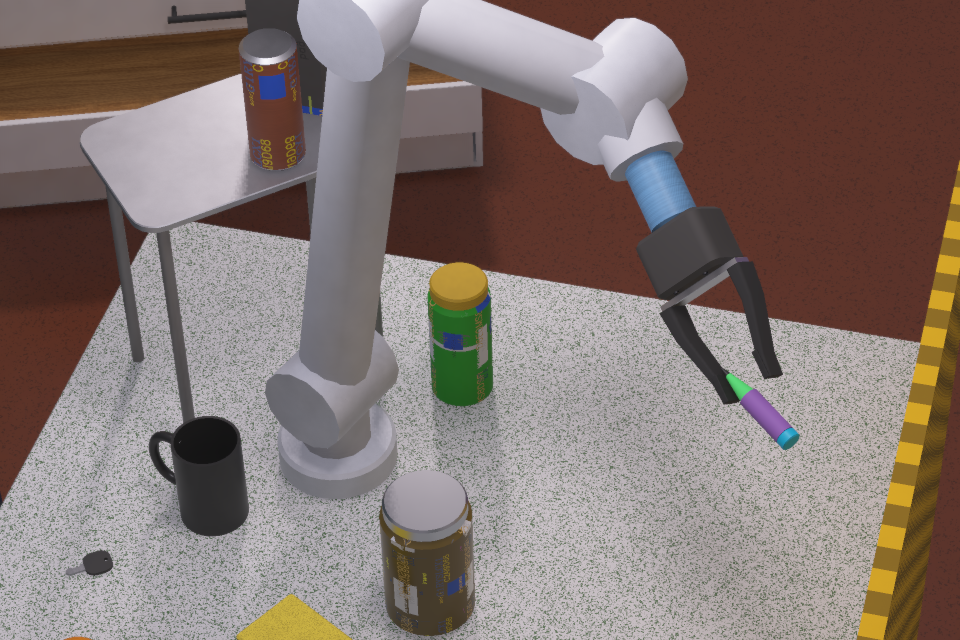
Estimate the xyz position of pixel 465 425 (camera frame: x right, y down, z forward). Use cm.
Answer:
(-1.5, 10.6, 266.8)

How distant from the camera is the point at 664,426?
104.77 inches

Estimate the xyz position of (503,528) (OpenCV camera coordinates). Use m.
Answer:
(0.023, 0.202, 2.566)

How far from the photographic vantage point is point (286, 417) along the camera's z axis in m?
2.558

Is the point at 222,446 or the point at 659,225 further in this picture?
the point at 222,446

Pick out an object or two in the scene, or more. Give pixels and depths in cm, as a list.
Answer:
- jar (427, 553): 238.3 cm
- mug (206, 474): 250.6 cm

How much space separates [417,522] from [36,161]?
1705 millimetres

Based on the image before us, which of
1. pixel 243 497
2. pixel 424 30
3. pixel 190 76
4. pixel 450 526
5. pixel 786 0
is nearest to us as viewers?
pixel 424 30

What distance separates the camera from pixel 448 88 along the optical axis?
3.908 m

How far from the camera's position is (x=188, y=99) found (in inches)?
101.33

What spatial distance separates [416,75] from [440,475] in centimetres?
173.4

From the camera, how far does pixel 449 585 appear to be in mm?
2421

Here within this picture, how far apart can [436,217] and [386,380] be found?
162.3 centimetres

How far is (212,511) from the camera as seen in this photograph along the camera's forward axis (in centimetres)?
254.2

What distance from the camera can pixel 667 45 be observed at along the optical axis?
227.0 centimetres

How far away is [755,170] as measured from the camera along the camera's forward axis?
423.5cm

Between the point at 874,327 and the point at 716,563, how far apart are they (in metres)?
1.501

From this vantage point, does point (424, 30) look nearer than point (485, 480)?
Yes
